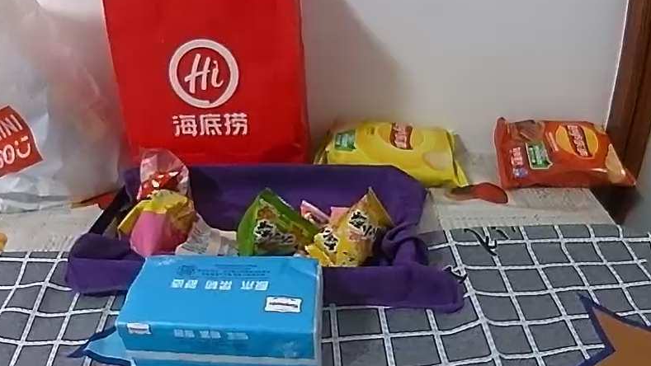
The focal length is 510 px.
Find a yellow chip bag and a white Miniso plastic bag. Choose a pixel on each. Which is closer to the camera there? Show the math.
Yellow chip bag: pixel (397, 148), depth ≈ 63.1 cm
White Miniso plastic bag: pixel (6, 103), depth ≈ 49.4 cm
Compare the depths: 49.4 < 63.1
Answer: white Miniso plastic bag
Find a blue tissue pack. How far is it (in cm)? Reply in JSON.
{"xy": [224, 314], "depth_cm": 36.0}
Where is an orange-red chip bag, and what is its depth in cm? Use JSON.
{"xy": [559, 152], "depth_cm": 63.6}
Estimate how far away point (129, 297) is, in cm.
37.2
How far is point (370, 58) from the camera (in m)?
0.644
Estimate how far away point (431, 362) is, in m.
0.393
